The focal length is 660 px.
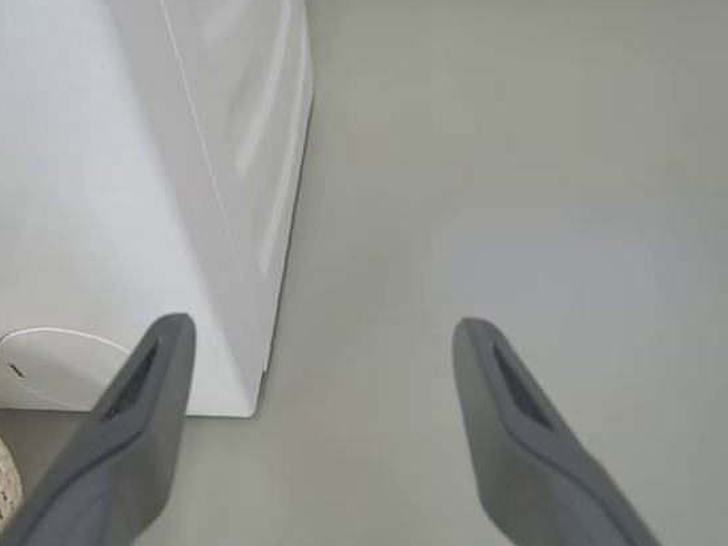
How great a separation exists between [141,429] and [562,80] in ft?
2.34

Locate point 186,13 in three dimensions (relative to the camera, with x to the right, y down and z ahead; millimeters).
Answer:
(-82, -120, 291)

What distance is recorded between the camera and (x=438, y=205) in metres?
0.60

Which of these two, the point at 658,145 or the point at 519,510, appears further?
the point at 658,145

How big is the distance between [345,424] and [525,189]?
27.9 centimetres

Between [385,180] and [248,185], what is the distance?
234mm

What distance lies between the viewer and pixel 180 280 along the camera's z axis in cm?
32.7

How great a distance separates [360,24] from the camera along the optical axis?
0.82m

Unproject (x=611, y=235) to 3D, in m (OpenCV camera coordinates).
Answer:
(0.204, -0.032, 0.569)

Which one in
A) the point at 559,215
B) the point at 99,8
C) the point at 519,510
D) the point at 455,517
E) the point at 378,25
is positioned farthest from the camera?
the point at 378,25

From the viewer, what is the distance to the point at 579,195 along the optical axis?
23.66 inches

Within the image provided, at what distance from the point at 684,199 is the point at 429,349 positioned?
0.894ft

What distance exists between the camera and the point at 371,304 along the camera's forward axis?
0.53m

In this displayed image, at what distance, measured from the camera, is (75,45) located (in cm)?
22.0

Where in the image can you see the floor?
(716,148)

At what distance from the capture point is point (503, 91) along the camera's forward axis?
2.322 ft

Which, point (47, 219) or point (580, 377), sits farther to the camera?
point (580, 377)

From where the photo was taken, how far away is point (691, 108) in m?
0.67
